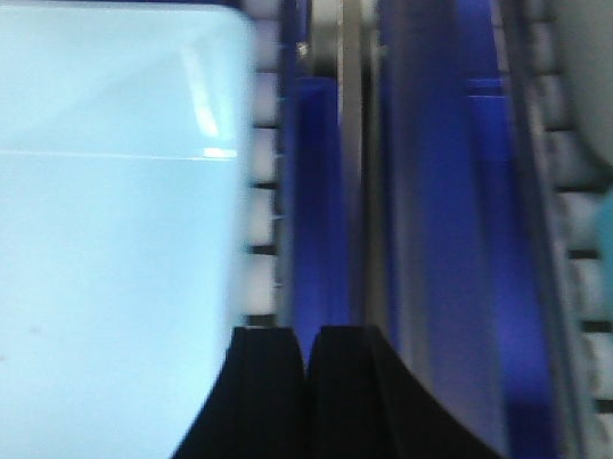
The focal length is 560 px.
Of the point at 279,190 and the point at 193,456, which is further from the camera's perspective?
the point at 279,190

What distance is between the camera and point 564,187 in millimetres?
287

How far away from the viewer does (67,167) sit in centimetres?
27.8

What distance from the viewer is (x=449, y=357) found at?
27.2 cm

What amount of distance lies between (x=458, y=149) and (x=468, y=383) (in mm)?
112

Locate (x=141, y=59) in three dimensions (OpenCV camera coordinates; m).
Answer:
(-0.066, -0.068, 0.223)

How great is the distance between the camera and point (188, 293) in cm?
26.4

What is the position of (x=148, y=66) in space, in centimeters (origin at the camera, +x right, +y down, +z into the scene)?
(-6.4, -6.6, 22.6)

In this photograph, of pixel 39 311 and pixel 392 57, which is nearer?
pixel 39 311

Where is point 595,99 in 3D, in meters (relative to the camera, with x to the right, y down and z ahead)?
(0.151, -0.068, 0.296)

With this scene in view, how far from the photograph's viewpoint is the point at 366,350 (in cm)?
10.5

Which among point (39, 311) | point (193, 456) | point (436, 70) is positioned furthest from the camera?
point (436, 70)

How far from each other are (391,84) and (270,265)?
11.5 centimetres

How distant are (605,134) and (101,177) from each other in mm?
254

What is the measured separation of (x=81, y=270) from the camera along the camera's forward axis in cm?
26.6

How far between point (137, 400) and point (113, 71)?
0.14m

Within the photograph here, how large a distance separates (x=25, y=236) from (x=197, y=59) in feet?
0.41

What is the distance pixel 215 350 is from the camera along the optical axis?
0.26 m

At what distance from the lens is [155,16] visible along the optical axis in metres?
0.20

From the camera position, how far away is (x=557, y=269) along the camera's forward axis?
0.902ft

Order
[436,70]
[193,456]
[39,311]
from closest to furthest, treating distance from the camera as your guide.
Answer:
[193,456]
[39,311]
[436,70]

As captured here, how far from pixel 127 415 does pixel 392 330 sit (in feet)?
0.44
